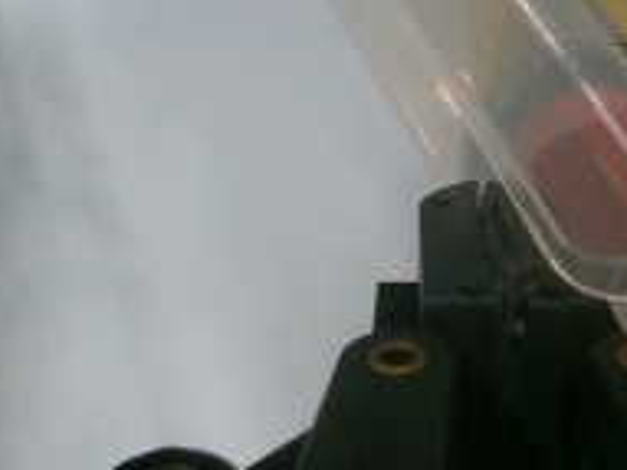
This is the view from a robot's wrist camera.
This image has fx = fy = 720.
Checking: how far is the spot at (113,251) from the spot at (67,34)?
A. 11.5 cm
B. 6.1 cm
A
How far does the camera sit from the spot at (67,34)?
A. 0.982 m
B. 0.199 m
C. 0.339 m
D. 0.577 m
C
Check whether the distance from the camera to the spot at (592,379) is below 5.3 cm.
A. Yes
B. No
B
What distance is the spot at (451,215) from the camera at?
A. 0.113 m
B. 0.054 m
A
